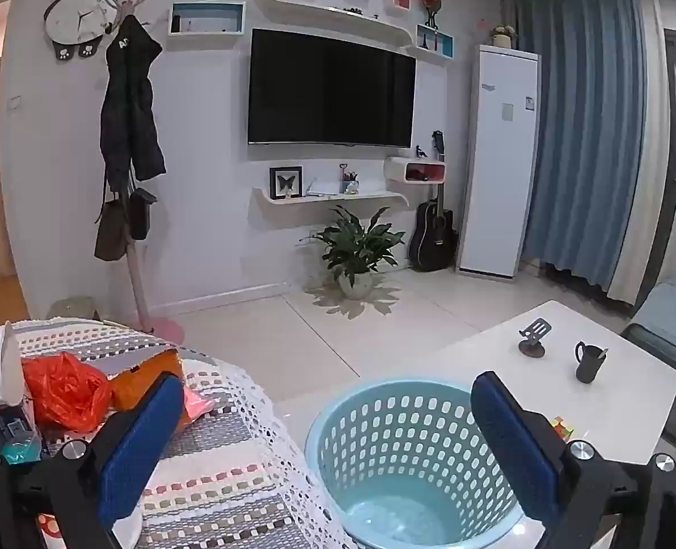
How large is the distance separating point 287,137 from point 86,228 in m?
1.152

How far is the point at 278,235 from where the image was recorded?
6.504ft

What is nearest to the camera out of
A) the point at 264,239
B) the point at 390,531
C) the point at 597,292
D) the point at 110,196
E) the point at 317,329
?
the point at 390,531

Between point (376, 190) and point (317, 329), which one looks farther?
point (376, 190)

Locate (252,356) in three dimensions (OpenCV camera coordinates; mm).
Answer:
(-391, 374, 1529)

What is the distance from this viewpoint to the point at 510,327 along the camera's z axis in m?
1.075

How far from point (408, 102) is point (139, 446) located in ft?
7.605

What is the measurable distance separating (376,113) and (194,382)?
198.9 cm

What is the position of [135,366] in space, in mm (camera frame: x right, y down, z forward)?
(-200, 91, 296)

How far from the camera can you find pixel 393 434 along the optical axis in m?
0.480

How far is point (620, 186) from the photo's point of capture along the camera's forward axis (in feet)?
5.632

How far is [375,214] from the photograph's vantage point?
6.793 feet

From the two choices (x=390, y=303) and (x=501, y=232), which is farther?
(x=501, y=232)

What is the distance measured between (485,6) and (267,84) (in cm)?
212.0

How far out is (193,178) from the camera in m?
1.619

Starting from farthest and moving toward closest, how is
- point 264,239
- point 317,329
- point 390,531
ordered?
point 264,239
point 317,329
point 390,531

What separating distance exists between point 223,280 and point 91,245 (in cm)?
77.7

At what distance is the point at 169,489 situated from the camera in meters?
0.207

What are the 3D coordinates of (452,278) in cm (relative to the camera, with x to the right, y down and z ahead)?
(83.0, 2.7, 244.5)

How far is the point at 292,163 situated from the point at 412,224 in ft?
3.337

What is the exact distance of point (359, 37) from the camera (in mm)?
1750

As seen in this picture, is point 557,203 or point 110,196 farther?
point 557,203

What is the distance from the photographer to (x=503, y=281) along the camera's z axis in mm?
2436
